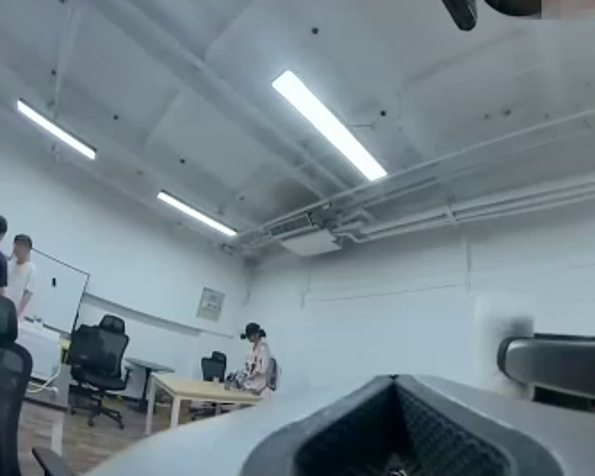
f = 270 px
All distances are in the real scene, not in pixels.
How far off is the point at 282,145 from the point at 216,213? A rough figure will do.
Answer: Estimated: 186 centimeters.
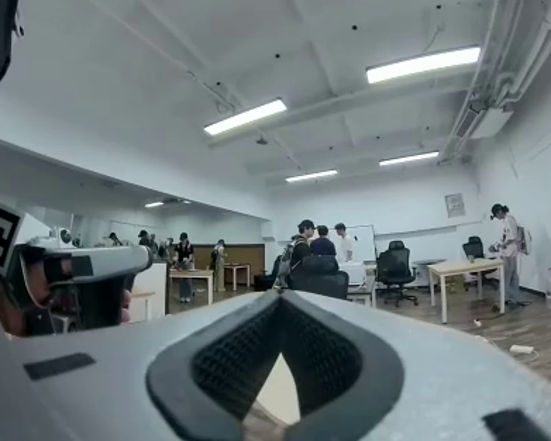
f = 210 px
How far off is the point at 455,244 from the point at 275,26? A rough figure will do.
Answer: Estimated: 603 centimeters.
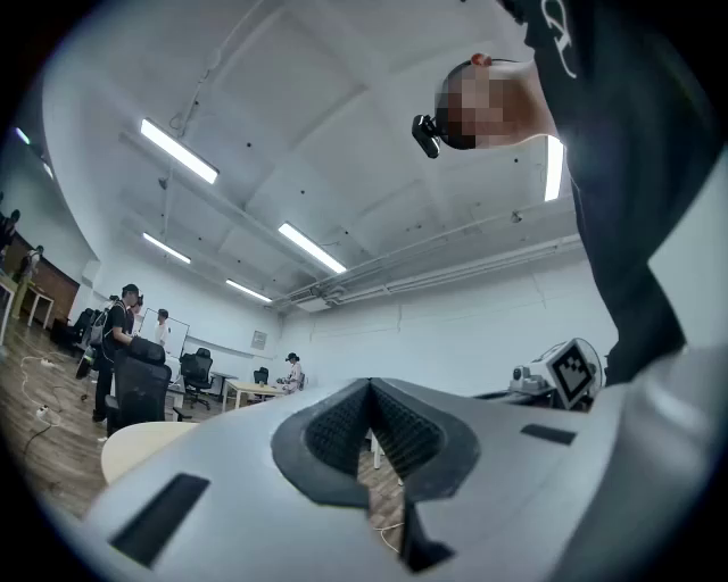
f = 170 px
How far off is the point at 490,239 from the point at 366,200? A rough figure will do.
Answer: Estimated: 259 centimeters.
